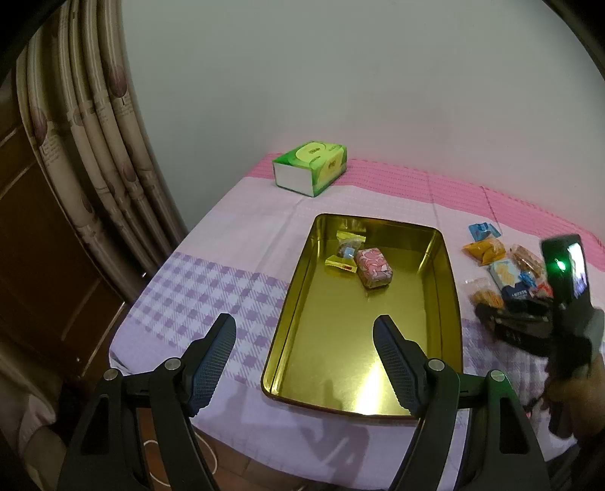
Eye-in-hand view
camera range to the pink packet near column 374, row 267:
0.268 meters
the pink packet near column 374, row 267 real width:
0.040 meters
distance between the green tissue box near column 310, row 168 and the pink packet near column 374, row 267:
0.215 meters
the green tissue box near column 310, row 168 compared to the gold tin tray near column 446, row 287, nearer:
The gold tin tray
